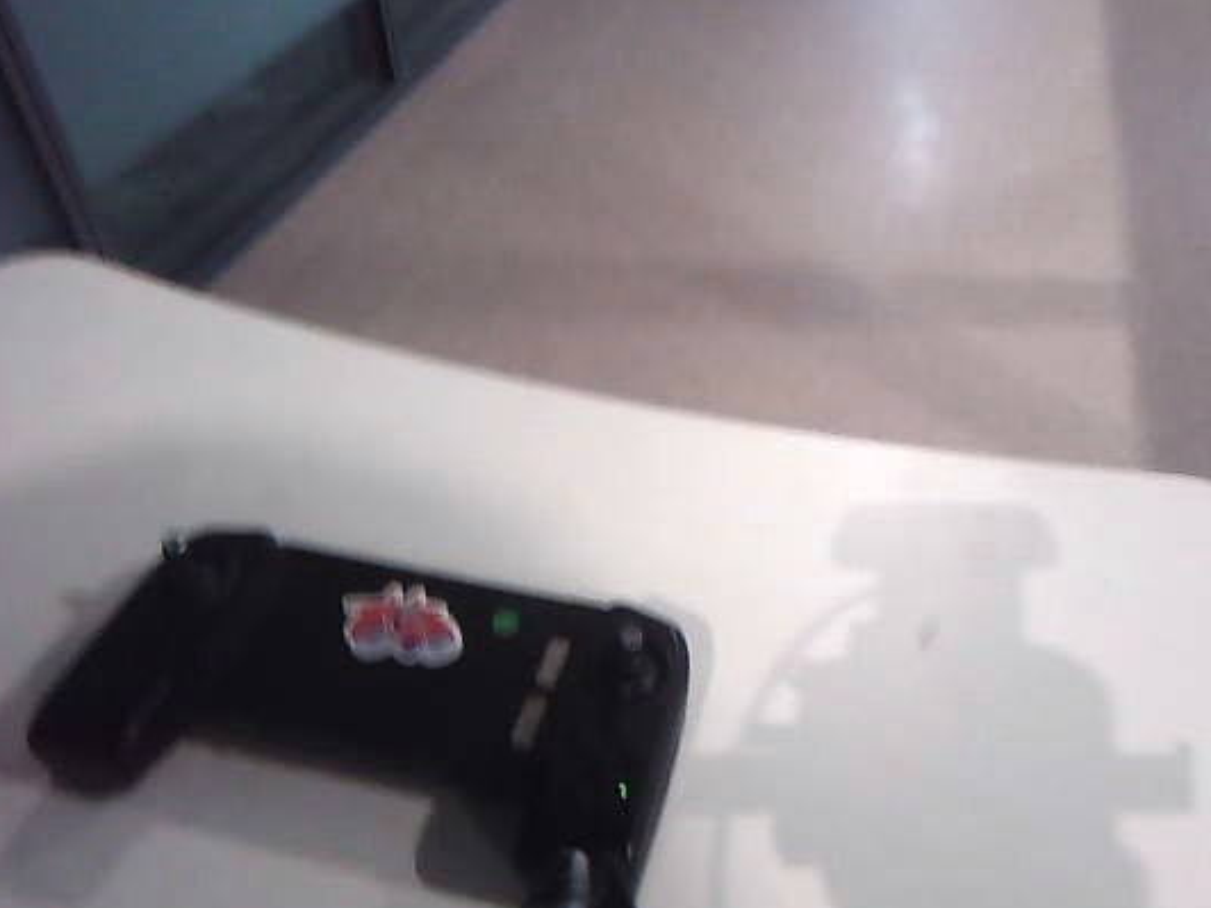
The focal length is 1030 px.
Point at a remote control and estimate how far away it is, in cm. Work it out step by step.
Pixel: (374, 661)
Opposite edges: (89, 646), (671, 753)
Size in the image = √((671 − 89)² + (753 − 646)²) = 592 px
Physical size ≈ 20.6 cm
Depth = focal length × physical size / size in the image = 1030 × 20.6 / 592 = 35.8 cm
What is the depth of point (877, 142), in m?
2.04
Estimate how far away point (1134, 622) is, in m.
0.43
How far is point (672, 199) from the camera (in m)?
1.90
